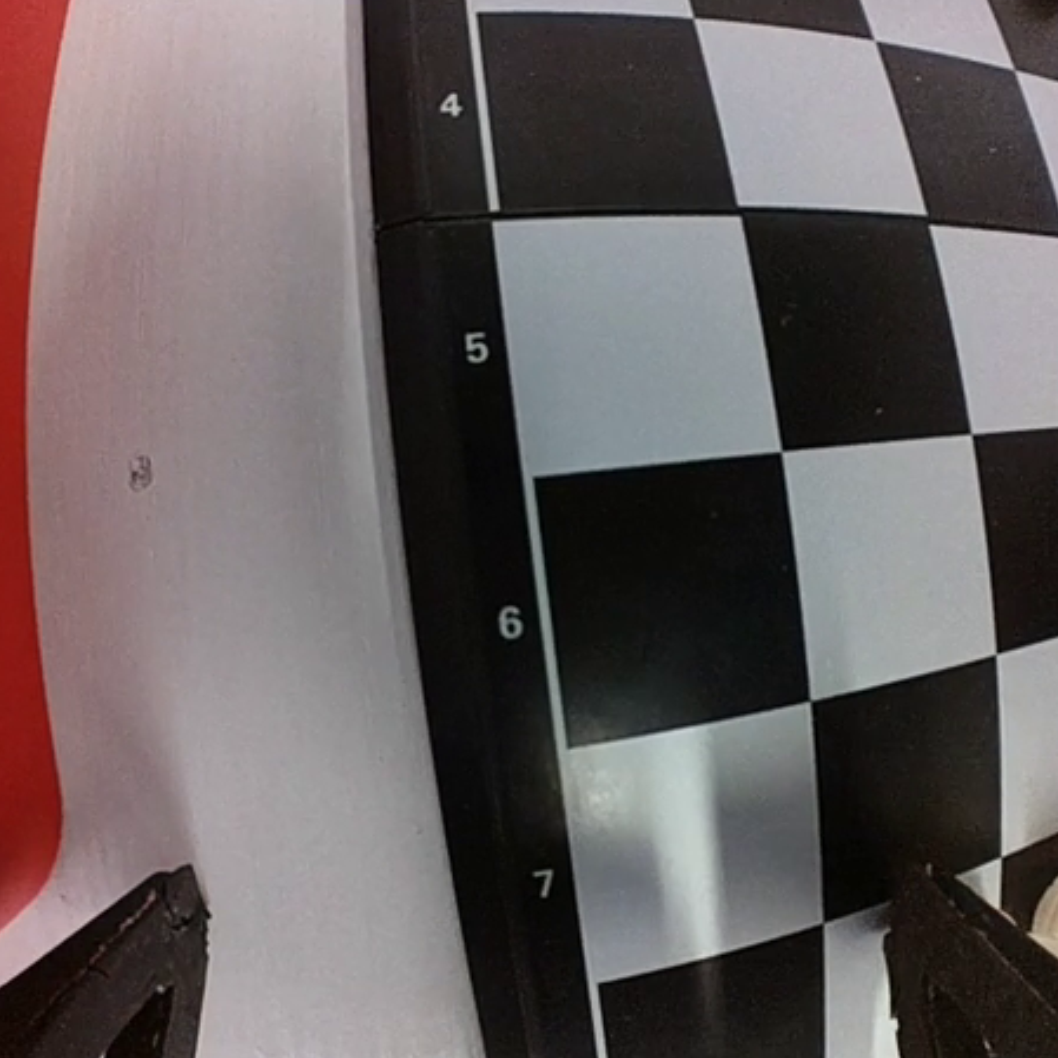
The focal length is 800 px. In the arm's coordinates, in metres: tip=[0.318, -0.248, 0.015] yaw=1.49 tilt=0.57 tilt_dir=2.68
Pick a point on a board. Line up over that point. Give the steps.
Board: pixel (856, 321)
Where the gripper would land: (546, 933)
Gap right in the image ≈ 0.041 m
Gap up in the image ≈ 0.080 m
Image right, in the arm's axes = (cos(yaw), sin(yaw)) = (cos(1.49), sin(1.49)) = (0.081, 0.997)
Image up, in the arm's axes = (-sin(yaw), cos(yaw)) = (-0.997, 0.081)
Move = gap right · image right + gap up · image up = 0.041 · (0.081, 0.997) + 0.080 · (-0.997, 0.081) = (-0.076, 0.047) m
Target = tip + move = (0.318, -0.248) + (-0.076, 0.047) = (0.242, -0.201) m
Distance to move = √((-0.076)² + 0.047²) = 0.089 m
Already lined up (within 0.02 m)? 0.089 ≥ 0.02, so no
